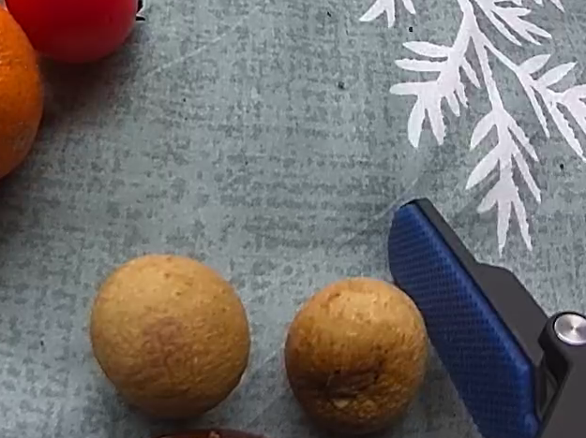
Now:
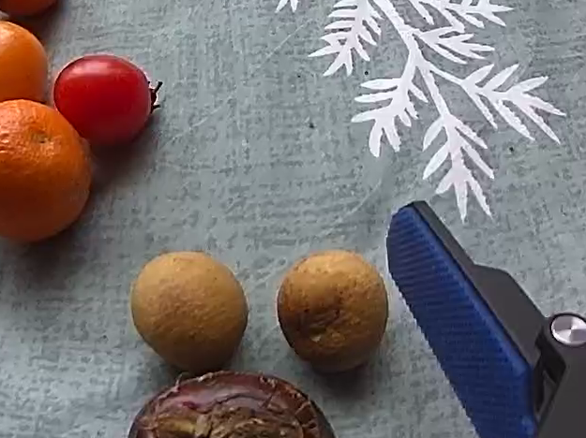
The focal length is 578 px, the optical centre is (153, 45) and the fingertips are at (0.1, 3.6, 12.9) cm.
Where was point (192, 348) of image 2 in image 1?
[181, 404]
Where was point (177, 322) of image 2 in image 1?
[166, 372]
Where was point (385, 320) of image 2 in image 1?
[419, 378]
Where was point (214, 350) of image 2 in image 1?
[206, 406]
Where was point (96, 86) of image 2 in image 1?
out of view
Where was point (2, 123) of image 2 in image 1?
out of view
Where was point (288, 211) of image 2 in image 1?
[303, 201]
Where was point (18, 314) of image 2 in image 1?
out of view
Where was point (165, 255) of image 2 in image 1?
[147, 257]
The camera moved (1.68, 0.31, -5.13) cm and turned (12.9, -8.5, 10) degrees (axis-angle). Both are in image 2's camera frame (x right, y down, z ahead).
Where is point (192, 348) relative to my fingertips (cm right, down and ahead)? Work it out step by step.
Same point in image 1: (181, 404)
Lens distortion: large, but it mostly cancels out here
With the camera's turn undone = (181, 404) rotated by (-12.9, 8.5, -10) degrees = (373, 611)
Shift in y = 611 - 348 = 263 px
Pixels from centre = 611 - 45 = 566 px
Depth = (focal length · move down - pixels from centre · move ahead) / shift = (578 · 0.31 - 566 · (-5.13)) / 263 = (179.18 - (-2903.58)) / 263 = 3082.76 / 263 = 11.7 cm
Right of the camera ≈ 0.9 cm
Down from the camera ≈ 6.8 cm
Offset = (right, down, depth) - fingertips = (0.9, 6.8, 11.7) - (0.1, 3.6, 12.9) = (0.8, 3.2, -1.2) cm
If I closed now, would that point be between the fingertips? no
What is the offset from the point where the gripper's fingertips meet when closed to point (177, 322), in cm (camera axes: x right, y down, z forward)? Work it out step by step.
Same point in image 1: (166, 372)
Lens distortion: large, but it mostly cancels out here
With the camera's turn undone = (166, 372) rotated by (-12.9, 8.5, -10) degrees = (345, 566)
Shift in y = 566 - 322 = 244 px
Pixels from centre = 566 - 45 = 521 px
Depth = (focal length · move down - pixels from centre · move ahead) / shift = (578 · 0.31 - 521 · (-5.13)) / 244 = (179.18 - (-2672.73)) / 244 = 2851.91 / 244 = 11.7 cm
Right of the camera ≈ 0.5 cm
Down from the camera ≈ 6.1 cm
Offset = (right, down, depth) - fingertips = (0.5, 6.1, 11.7) - (0.1, 3.6, 12.9) = (0.4, 2.5, -1.2) cm
If I closed now, would that point be between the fingertips? no
